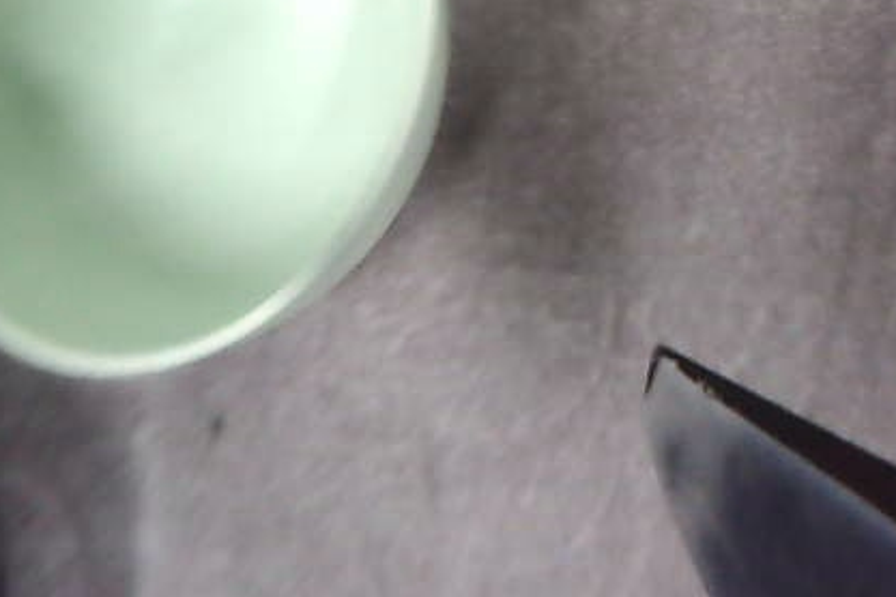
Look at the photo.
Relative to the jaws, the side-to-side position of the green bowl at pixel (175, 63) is 1.5 inches left.
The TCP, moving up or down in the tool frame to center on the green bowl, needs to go 0.3 inches up.
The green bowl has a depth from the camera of 10.5 inches.
